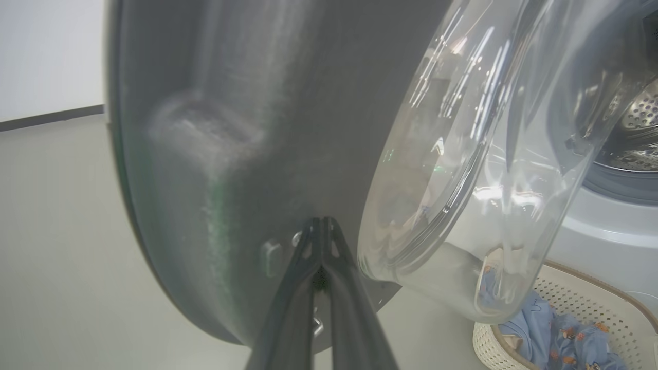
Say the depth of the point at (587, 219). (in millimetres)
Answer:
about 411 mm
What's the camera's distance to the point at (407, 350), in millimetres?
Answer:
about 499 mm
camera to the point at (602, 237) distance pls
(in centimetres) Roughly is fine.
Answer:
about 41 cm
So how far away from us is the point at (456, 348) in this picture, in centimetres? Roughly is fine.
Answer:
about 49 cm
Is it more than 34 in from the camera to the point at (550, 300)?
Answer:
no
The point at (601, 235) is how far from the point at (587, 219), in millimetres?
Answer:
about 35 mm
